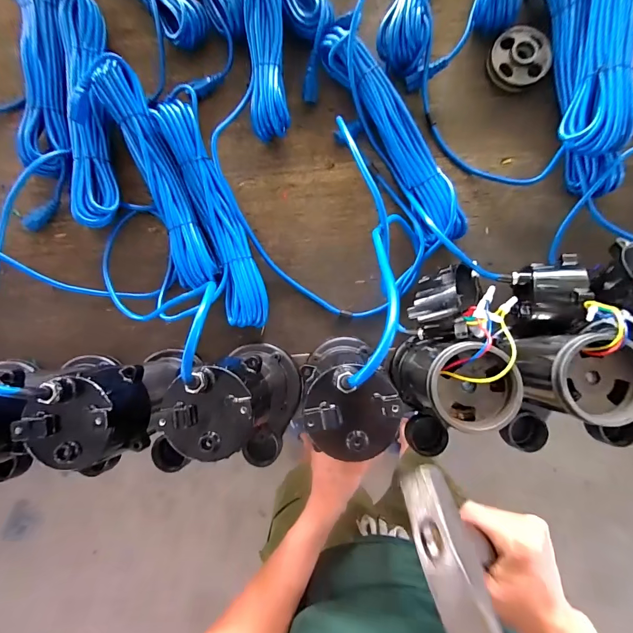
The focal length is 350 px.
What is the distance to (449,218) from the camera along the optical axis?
48.8 cm

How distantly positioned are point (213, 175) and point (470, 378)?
17.50 inches

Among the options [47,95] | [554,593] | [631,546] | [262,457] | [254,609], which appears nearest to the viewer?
[554,593]

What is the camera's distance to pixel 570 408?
1.143 feet

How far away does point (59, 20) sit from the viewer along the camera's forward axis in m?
0.557

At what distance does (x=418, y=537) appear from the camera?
0.277 m

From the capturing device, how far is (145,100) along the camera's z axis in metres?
0.534

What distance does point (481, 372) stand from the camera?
371mm

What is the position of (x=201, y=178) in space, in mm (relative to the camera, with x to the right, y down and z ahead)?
(-170, -205, 523)

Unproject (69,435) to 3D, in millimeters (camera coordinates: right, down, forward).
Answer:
(-226, 109, 323)

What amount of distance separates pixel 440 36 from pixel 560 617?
2.533 feet

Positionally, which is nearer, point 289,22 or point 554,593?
point 554,593

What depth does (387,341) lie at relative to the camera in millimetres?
247

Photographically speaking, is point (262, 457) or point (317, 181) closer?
point (262, 457)

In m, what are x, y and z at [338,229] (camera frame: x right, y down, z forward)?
(0.035, -0.137, 0.554)

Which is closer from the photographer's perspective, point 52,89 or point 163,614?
point 52,89

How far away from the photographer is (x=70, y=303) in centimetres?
57.7

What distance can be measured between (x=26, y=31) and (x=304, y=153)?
46.8 cm

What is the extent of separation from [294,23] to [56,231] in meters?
0.498

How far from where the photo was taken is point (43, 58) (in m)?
0.549

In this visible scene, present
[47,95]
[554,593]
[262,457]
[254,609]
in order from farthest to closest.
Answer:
[47,95], [262,457], [254,609], [554,593]

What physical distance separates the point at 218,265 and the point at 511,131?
1.649 ft

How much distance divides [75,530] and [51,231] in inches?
53.80
